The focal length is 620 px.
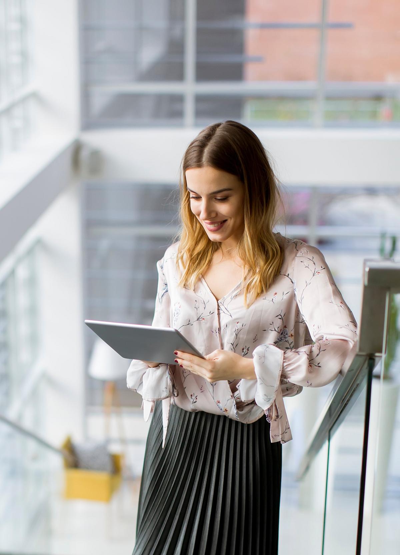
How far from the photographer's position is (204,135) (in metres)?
1.57

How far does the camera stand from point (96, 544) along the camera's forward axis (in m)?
6.44

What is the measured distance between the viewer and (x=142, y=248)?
674 cm

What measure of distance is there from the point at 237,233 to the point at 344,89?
490cm

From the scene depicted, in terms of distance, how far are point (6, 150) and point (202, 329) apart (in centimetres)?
416

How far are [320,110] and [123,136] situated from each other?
191 cm

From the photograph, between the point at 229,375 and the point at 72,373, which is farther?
the point at 72,373

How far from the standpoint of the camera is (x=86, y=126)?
236 inches

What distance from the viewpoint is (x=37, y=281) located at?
6.45 metres

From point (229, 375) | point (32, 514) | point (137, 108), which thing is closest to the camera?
point (229, 375)

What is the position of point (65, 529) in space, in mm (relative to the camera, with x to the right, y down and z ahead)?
(-1322, 2470, 6055)

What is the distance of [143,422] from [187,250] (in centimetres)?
581

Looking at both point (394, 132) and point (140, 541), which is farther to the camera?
point (394, 132)

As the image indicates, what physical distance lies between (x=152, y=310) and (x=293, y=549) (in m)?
4.88

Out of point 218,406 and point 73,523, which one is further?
point 73,523

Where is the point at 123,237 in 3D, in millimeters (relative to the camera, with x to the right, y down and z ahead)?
(-837, -439, 6734)

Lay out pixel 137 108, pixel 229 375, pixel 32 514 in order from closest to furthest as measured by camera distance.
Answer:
1. pixel 229 375
2. pixel 32 514
3. pixel 137 108

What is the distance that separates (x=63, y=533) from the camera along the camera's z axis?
600 cm

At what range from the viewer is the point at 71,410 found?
6953mm

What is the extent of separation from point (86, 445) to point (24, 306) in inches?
62.8

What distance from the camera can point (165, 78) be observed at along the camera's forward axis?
6.14 m

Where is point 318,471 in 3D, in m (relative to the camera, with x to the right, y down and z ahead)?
(0.41, 0.68, 2.16)

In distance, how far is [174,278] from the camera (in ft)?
5.64
